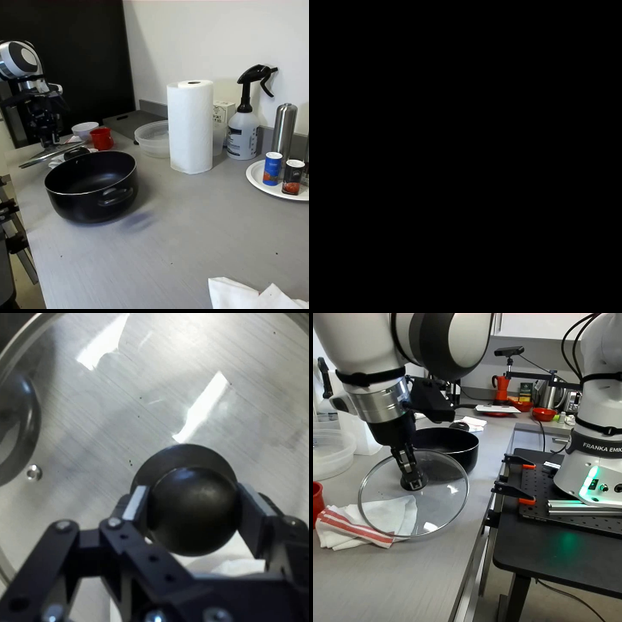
The straight-line distance between the surface at 108,444 and the surface at 195,431 is 8 centimetres.
From the viewpoint of this photo, the surface at 92,401 is 30 centimetres away.
The camera depth at the surface at 49,490 is 31 centimetres.
Between the surface at 49,490 and the surface at 276,422, the distance is 22 centimetres.
Comparing how far the surface at 101,534 and the surface at 195,431 are from the camera, the nearer is the surface at 101,534.
